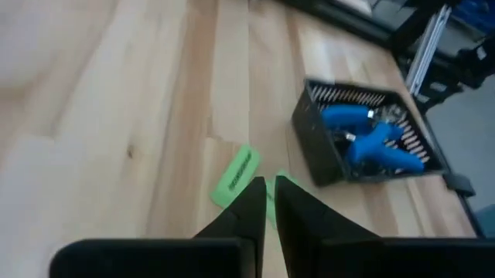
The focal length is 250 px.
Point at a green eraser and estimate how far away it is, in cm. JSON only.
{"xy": [236, 177], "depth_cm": 21.2}
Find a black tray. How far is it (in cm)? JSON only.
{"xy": [323, 93], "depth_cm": 27.0}
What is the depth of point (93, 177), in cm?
17.8
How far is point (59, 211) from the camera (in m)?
0.16
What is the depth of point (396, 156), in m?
0.25
